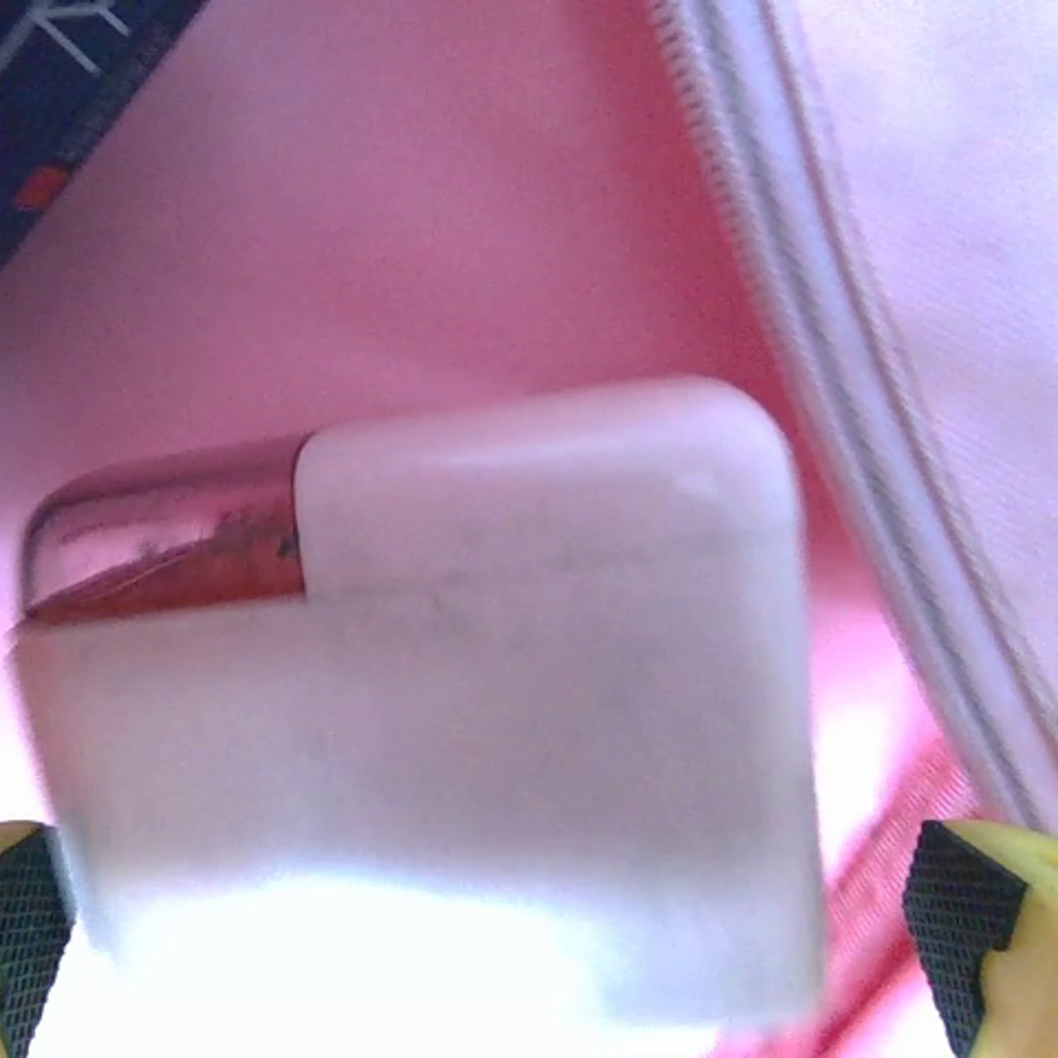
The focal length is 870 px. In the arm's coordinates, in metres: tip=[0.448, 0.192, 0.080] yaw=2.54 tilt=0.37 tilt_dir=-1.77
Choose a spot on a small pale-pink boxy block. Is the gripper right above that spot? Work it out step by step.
Small pale-pink boxy block: pixel (444, 706)
Where the gripper would land: (491, 866)
Offset right in the image ≈ -0.003 m
Offset up in the image ≈ 0.021 m
Image right, in the arm's axes = (cos(yaw), sin(yaw)) = (cos(2.54), sin(2.54)) = (-0.824, 0.566)
Image up, in the arm's axes = (-sin(yaw), cos(yaw)) = (-0.566, -0.824)
Move = offset right × image right + offset up × image up = -0.003 × (-0.824, 0.566) + 0.021 × (-0.566, -0.824) = (-0.009, -0.019) m
New position = tip + move = (0.448, 0.192) + (-0.009, -0.019) = (0.439, 0.173) m
Length of the move = √((-0.009)² + (-0.019)²) = 0.021 m
Lined up (within 0.02 m)? 0.021 ≥ 0.02, so no
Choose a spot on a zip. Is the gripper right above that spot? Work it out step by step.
Zip: pixel (816, 274)
Where the gripper would land: (491, 866)
Offset right in the image ≈ 0.034 m
Offset up in the image ≈ 0.065 m
Image right, in the arm's axes = (cos(yaw), sin(yaw)) = (cos(2.54), sin(2.54)) = (-0.824, 0.566)
Image up, in the arm's axes = (-sin(yaw), cos(yaw)) = (-0.566, -0.824)
Move = offset right × image right + offset up × image up = 0.034 × (-0.824, 0.566) + 0.065 × (-0.566, -0.824) = (-0.065, -0.034) m
New position = tip + move = (0.448, 0.192) + (-0.065, -0.034) = (0.383, 0.158) m
Length of the move = √((-0.065)² + (-0.034)²) = 0.073 m
Lined up (within 0.02 m)? 0.073 ≥ 0.02, so no
